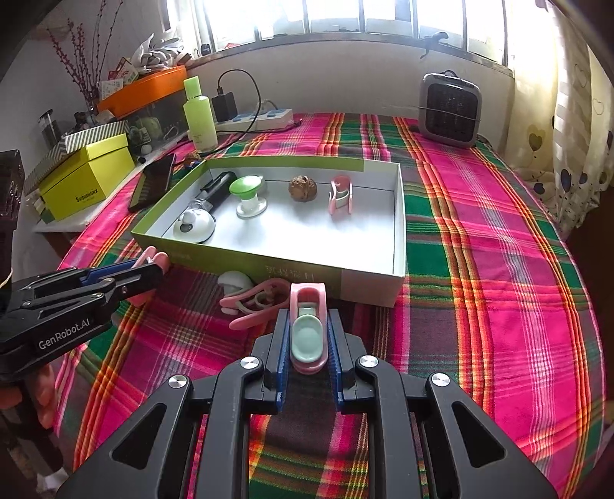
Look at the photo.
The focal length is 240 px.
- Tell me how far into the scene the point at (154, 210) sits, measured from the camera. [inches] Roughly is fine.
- 8 in
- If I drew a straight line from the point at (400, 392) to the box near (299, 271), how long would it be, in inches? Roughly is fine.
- 4 in
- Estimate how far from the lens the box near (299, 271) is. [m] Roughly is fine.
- 0.15 m
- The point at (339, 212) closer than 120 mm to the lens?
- no
